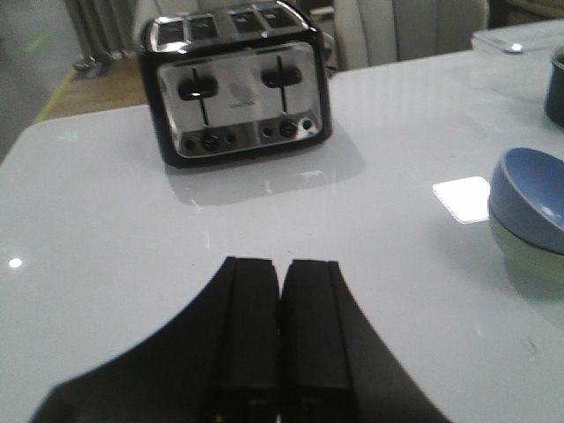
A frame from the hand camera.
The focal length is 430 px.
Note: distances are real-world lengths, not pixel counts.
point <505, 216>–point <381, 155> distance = 11 inches
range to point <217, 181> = 25 inches
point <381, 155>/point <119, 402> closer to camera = Point <119, 402>
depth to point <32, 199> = 25 inches
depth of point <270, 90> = 24 inches
